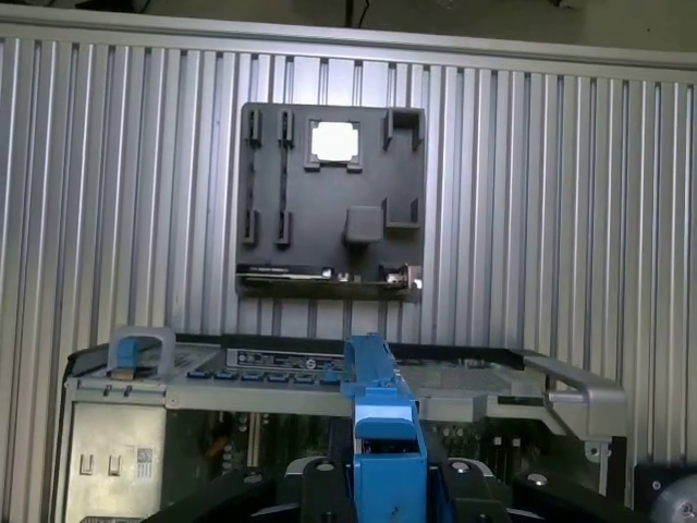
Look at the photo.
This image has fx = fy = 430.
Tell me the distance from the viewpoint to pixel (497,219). 48.7cm
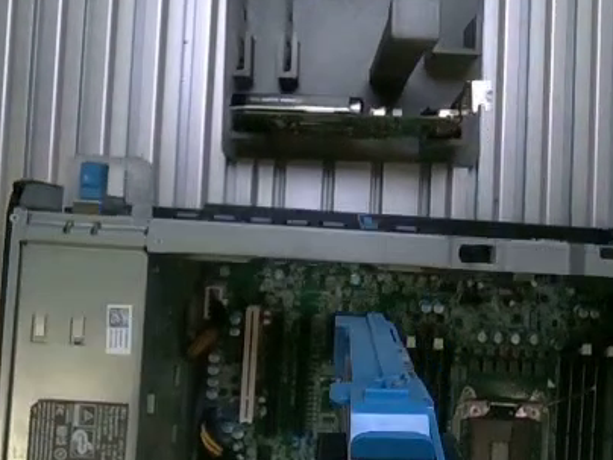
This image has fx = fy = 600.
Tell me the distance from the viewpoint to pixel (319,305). 46.2cm
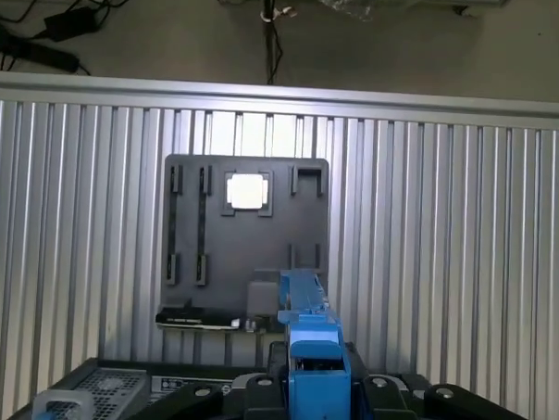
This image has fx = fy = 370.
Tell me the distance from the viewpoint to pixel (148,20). 130.4cm
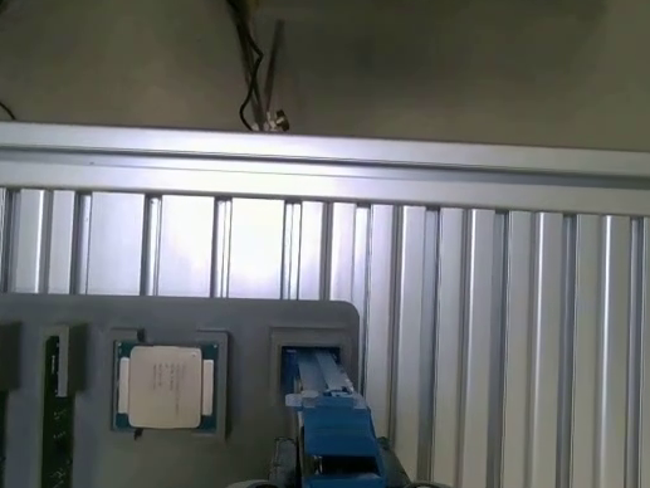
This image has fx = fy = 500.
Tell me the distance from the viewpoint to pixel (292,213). 28.1cm
